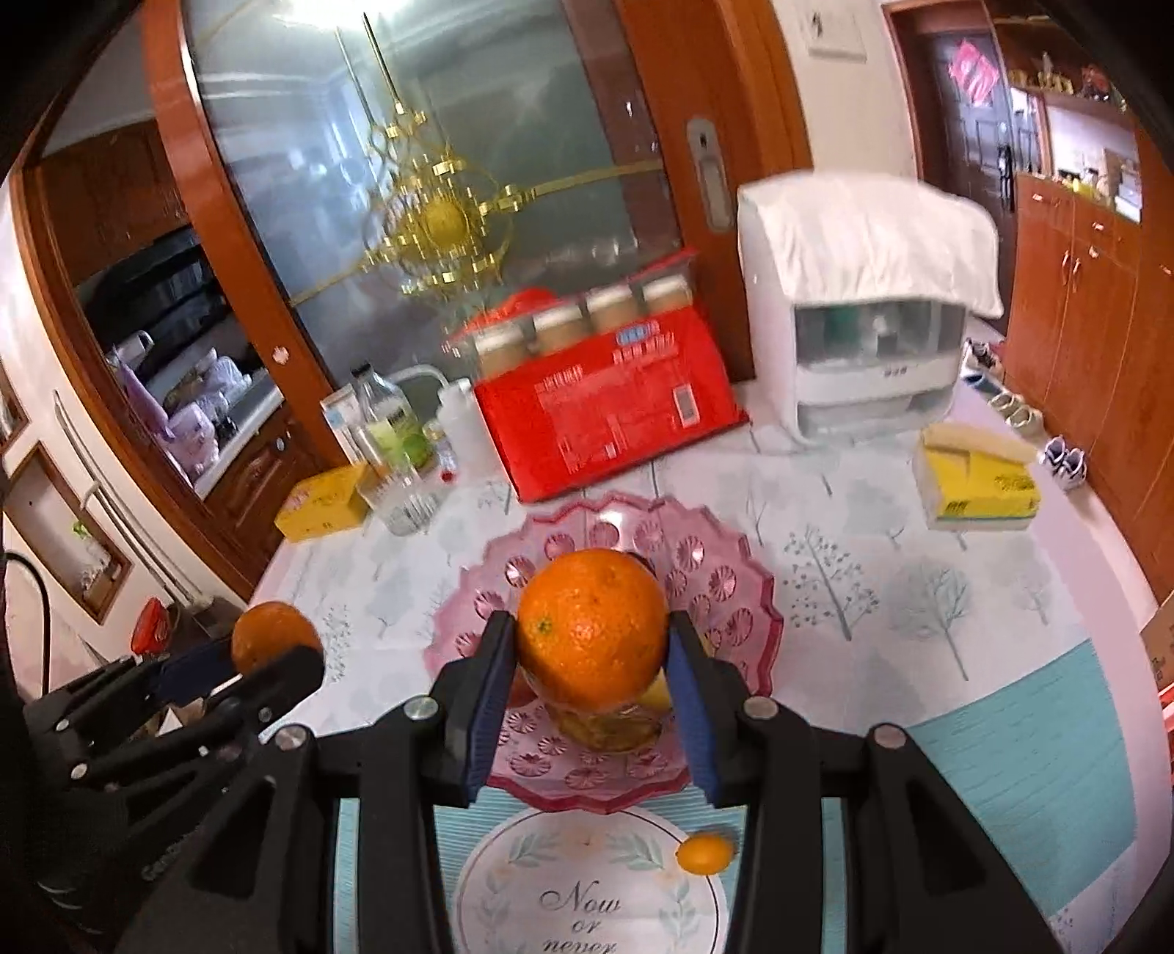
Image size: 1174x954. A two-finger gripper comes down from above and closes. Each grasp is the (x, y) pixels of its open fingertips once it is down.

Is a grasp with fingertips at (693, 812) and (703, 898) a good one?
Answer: Yes

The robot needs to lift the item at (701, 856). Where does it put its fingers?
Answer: [[696, 821], [712, 887]]

